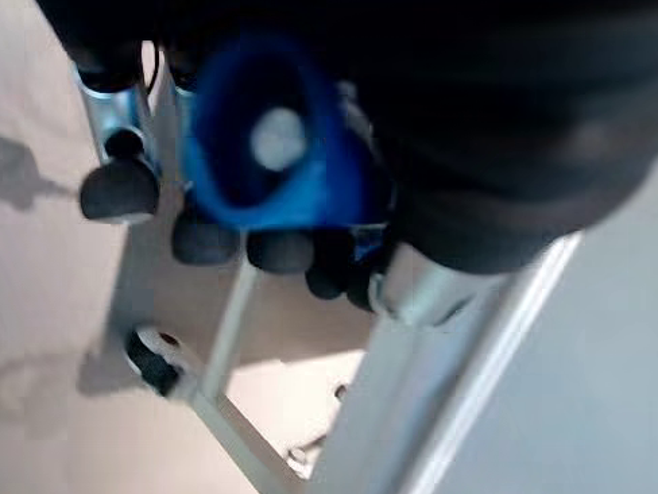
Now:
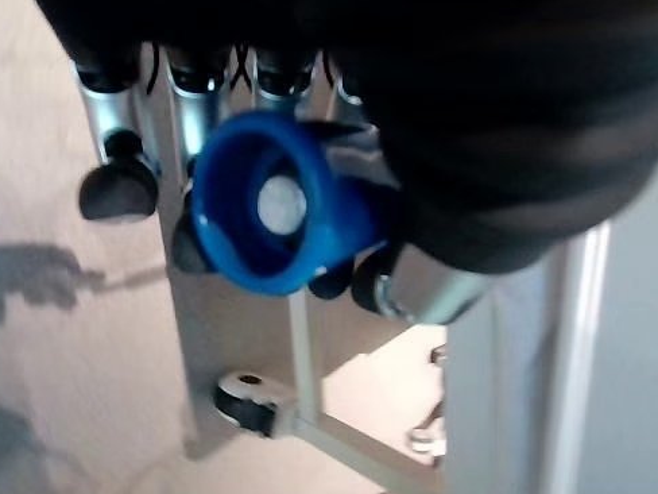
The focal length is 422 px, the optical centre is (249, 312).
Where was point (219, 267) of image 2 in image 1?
moved
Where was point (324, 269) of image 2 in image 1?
moved
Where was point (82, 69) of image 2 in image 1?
on the gripper
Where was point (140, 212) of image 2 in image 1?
on the gripper
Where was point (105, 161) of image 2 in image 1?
on the gripper
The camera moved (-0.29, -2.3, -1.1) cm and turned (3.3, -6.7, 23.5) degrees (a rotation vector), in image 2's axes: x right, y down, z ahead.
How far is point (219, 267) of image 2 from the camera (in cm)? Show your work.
Same point in image 1: it moved, so can't triangulate
Depth ≈ 9.0 cm
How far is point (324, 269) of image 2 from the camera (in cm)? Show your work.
Same point in image 1: it moved, so can't triangulate
Depth ≈ 7.3 cm
